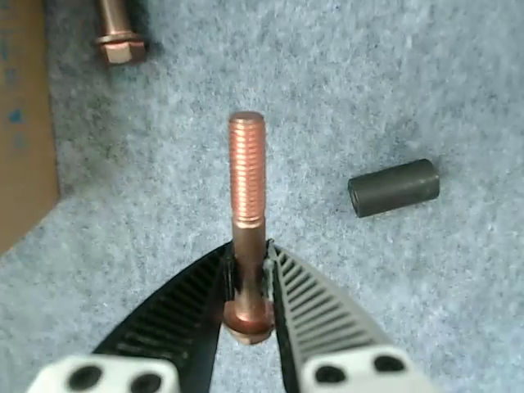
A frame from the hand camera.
### Can I get the width of the loose black sleeve at (394, 187)? Measure in centimetres. Tell me briefly.
Close to 1.7 cm.

### Tell me how far it is between the loose black sleeve at (394, 187) and the copper bolt at (248, 187). Measure in centimetres. Answer in a sentence.
That's roughly 7.5 cm.

### The copper bolt at (248, 187) and the loose black sleeve at (394, 187): which one is nearer to the camera? Answer in a sentence.
I'd say the copper bolt.

